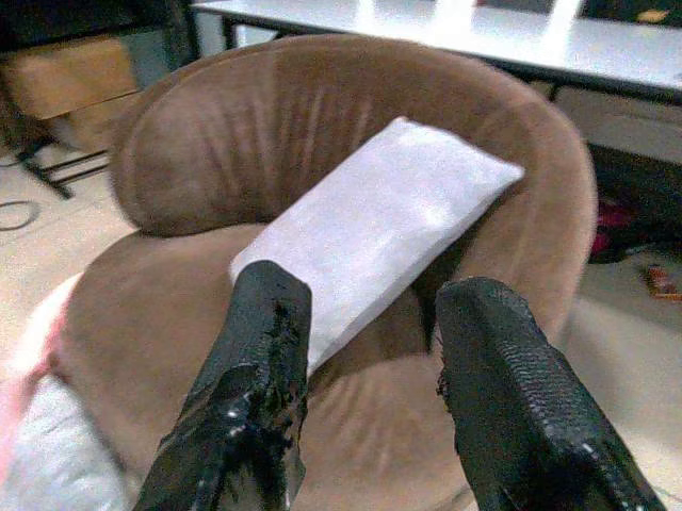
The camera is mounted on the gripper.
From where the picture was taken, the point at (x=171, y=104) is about 81 cm away.
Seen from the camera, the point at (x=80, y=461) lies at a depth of 55 cm.
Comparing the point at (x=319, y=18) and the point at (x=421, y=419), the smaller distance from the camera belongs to the point at (x=421, y=419).
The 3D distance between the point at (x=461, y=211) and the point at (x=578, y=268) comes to 15 cm.
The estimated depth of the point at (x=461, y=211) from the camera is 56 cm.
